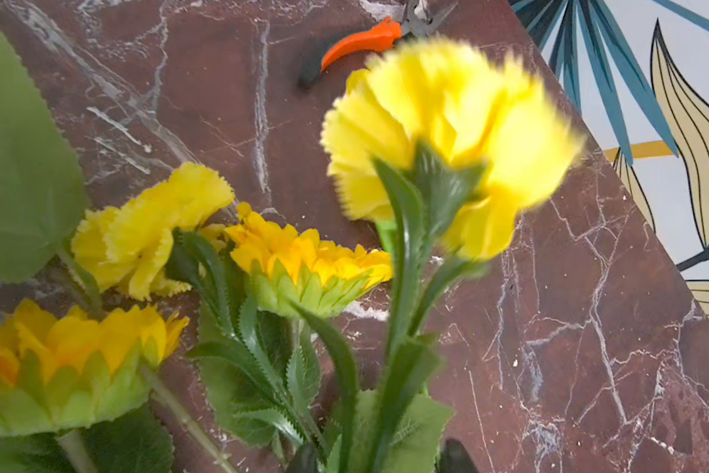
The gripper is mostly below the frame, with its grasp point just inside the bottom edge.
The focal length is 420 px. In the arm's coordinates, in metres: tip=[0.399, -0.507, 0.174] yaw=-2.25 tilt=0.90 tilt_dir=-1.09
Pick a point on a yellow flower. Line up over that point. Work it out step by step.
Yellow flower: pixel (150, 228)
Spot straight below the gripper: (267, 416)
Offset right in the image ≈ -0.058 m
Offset up in the image ≈ 0.070 m
Image right, in the arm's axes = (cos(yaw), sin(yaw)) = (cos(-2.25), sin(-2.25)) = (-0.628, -0.778)
Image up, in the arm's axes = (-sin(yaw), cos(yaw)) = (0.778, -0.628)
Move = offset right × image right + offset up × image up = -0.058 × (-0.628, -0.778) + 0.070 × (0.778, -0.628) = (0.091, 0.001) m
New position = tip + move = (0.399, -0.507) + (0.091, 0.001) = (0.490, -0.506) m
Distance to move = √(0.091² + 0.001²) = 0.091 m
Already lined up (within 0.02 m)? 0.091 ≥ 0.02, so no
